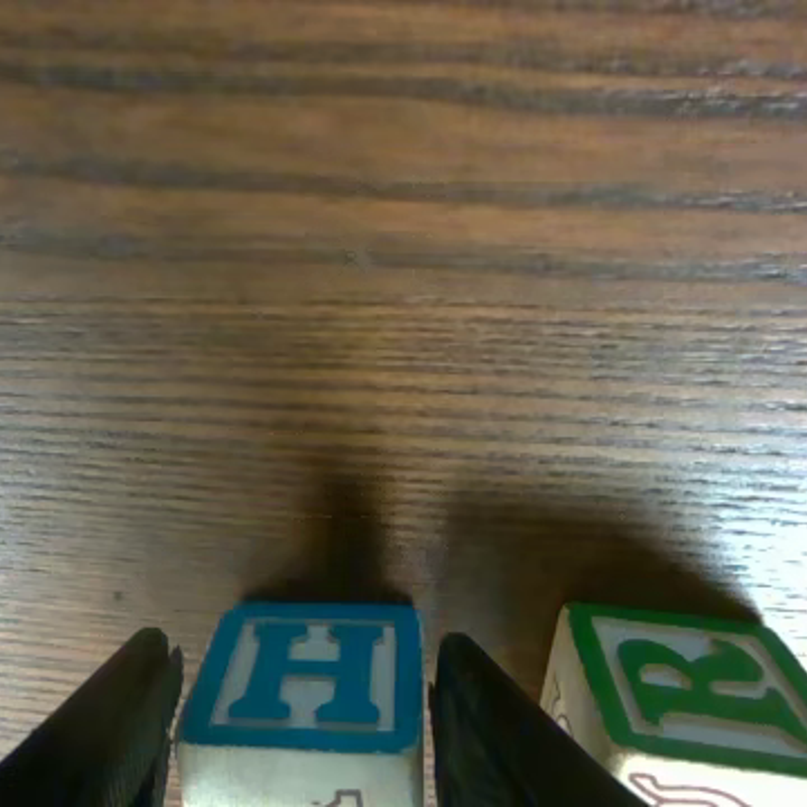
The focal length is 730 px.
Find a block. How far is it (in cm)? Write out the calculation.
Location: (301, 725)
Opposite edges: (187, 705), (420, 705)
Span in pixels = 420 - 187 = 233 px
True span ≈ 3.0 cm
Distance from the camera = focal length * true span / span in pixels = 730 * 3.0 / 233 = 9.4 cm
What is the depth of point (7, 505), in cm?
11.5
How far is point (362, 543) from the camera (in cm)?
10.9
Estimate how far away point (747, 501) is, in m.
0.099
